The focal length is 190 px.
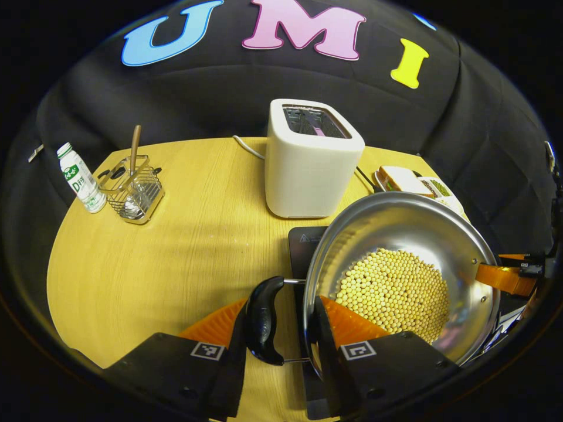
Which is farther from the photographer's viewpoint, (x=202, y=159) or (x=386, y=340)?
(x=202, y=159)

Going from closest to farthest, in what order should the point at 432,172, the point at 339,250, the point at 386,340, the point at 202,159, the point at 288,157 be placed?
the point at 386,340
the point at 339,250
the point at 288,157
the point at 202,159
the point at 432,172

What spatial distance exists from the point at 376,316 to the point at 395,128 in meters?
0.798

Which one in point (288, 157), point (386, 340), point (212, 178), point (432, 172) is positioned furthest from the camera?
point (432, 172)

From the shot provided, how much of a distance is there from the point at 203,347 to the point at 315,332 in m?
0.069

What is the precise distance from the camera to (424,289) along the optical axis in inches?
6.84

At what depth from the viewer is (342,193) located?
0.279 meters

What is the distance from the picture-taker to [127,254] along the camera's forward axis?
0.797 feet

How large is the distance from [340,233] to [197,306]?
218 millimetres

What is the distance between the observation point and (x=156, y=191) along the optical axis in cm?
31.6

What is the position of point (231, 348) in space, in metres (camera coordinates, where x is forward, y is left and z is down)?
(0.066, 0.024, 0.076)

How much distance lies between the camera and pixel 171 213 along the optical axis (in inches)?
12.44

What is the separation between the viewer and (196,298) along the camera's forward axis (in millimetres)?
220

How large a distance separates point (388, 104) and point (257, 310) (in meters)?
0.798

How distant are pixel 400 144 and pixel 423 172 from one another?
0.946ft

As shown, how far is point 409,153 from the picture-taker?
0.736 meters

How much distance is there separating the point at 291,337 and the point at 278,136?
0.283 metres

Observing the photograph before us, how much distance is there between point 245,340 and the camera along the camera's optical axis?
88mm

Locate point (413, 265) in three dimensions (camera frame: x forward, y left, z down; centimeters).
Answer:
(20.1, -18.1, 8.4)

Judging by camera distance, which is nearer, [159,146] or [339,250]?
[339,250]

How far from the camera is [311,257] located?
0.721ft

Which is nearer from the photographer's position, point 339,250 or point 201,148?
point 339,250

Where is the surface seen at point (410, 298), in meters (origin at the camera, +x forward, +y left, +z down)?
(0.166, -0.159, 0.120)
